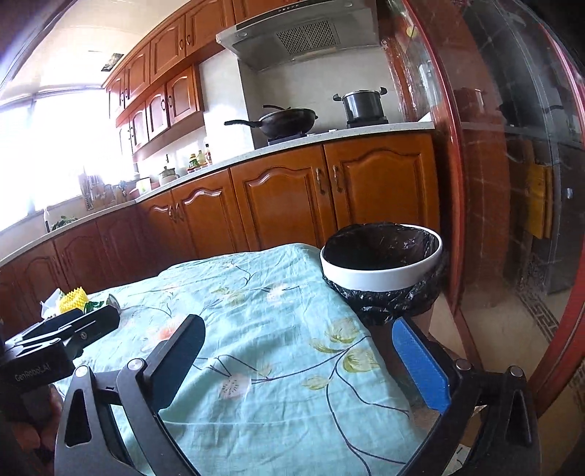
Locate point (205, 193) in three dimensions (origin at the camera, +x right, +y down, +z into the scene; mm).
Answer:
(-488, -310, 1099)

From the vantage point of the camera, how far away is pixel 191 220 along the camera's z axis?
3.925 ft

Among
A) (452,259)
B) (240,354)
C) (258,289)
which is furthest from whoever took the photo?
(452,259)

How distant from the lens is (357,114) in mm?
944

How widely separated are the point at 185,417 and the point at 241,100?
148.7cm

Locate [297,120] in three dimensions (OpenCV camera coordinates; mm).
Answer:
(-1, -683, 1033)

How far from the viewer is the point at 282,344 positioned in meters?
0.219

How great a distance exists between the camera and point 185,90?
3.795 ft

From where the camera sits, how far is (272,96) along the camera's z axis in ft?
4.297

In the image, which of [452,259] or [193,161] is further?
[193,161]

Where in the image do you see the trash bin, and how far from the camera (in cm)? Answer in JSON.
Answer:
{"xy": [382, 262], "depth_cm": 43.3}

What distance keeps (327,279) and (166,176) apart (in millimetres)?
1878

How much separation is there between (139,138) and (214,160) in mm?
917

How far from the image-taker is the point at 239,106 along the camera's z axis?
1.152 meters

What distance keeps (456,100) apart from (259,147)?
1.102 metres

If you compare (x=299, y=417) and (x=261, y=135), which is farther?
(x=261, y=135)

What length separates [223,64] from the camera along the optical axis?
105.4 centimetres

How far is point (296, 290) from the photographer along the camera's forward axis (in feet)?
1.064
